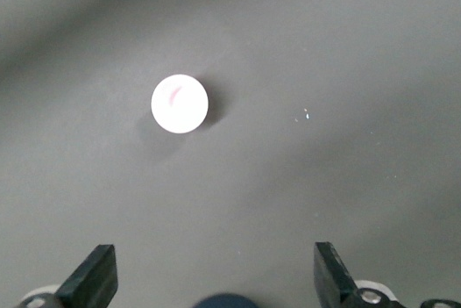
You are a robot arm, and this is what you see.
the cup @ 179,103 depth from viewpoint = 48.2 centimeters
the cup @ 179,103 real width = 7.8 centimeters
